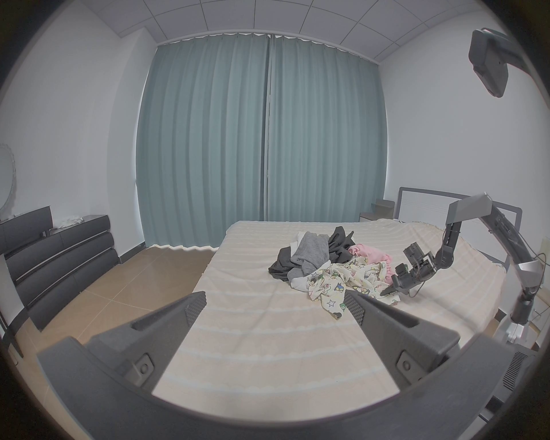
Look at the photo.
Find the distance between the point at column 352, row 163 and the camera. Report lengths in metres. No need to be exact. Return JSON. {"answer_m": 1.67}
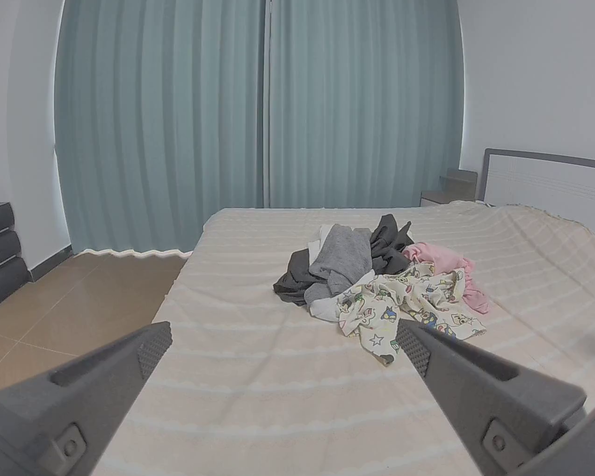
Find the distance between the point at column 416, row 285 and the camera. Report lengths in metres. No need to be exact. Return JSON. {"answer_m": 0.56}
